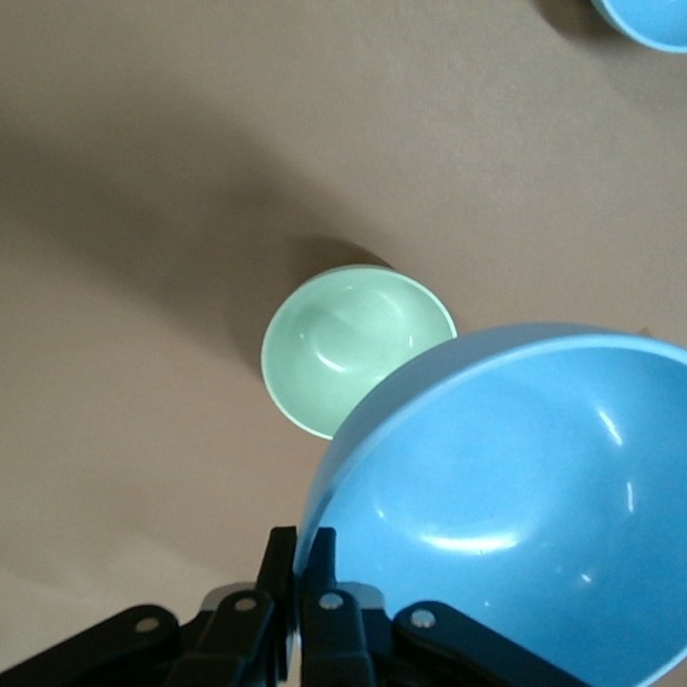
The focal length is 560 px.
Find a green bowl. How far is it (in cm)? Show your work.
Position in the image: (354, 322)
Opposite edges: (272, 397), (414, 281)
Apparent size = sqrt((414 - 272)^2 + (397 - 281)^2) = 183 px
Real size: about 12.0 cm
Depth = focal length * real size / apparent size = 560 * 12.0 / 183 = 36.7 cm
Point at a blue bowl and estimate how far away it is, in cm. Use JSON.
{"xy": [564, 483], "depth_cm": 18.0}
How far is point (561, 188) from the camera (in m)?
0.39
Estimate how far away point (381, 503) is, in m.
0.18
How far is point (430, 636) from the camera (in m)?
0.10
